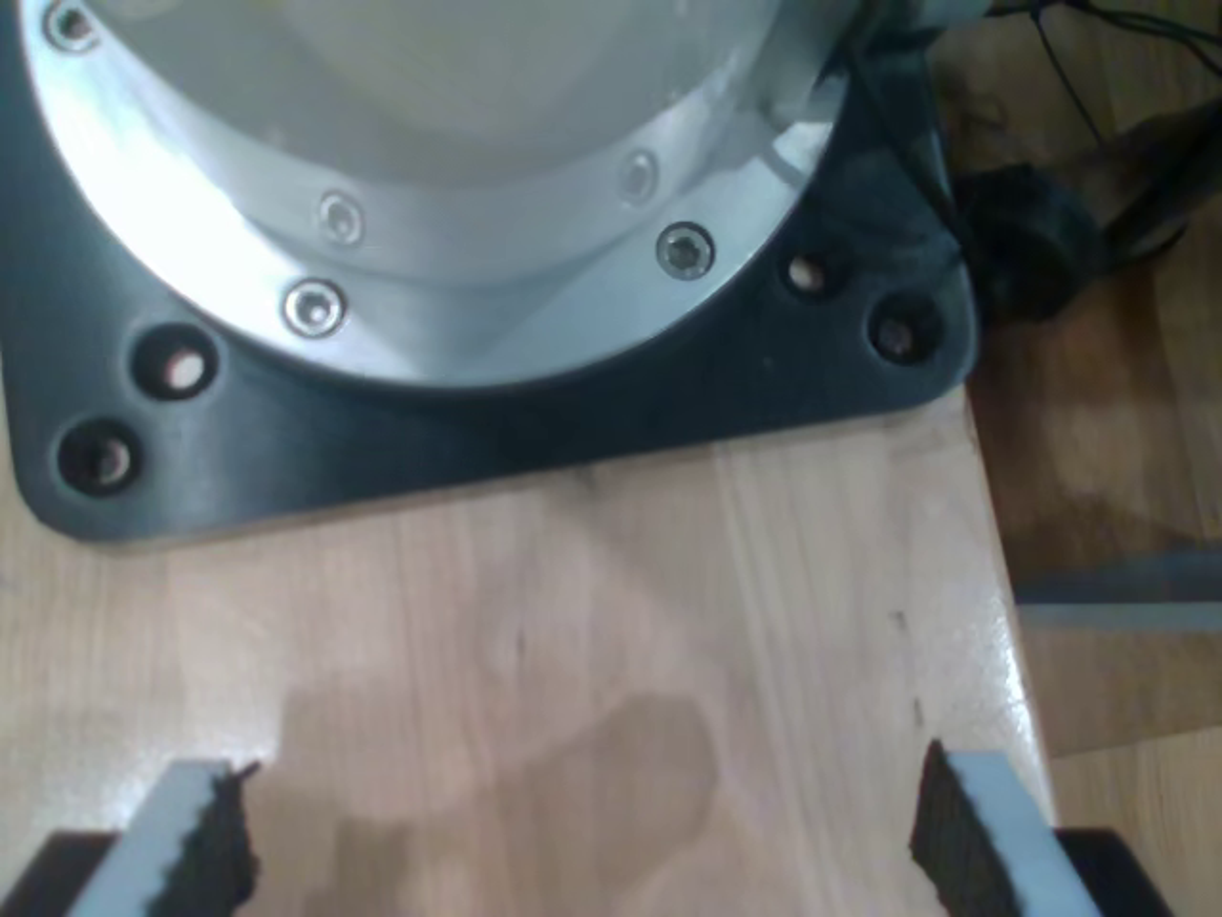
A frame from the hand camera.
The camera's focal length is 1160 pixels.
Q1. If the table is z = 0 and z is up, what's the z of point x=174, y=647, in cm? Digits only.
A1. 0.0

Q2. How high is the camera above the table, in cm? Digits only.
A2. 18.1

